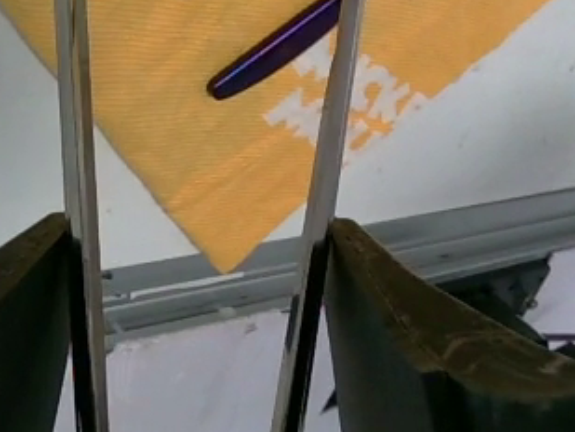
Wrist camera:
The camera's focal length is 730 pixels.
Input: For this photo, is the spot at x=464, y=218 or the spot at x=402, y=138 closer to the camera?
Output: spot at x=402, y=138
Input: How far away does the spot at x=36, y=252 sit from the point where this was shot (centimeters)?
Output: 12.0
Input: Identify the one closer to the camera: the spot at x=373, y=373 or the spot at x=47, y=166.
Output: spot at x=373, y=373
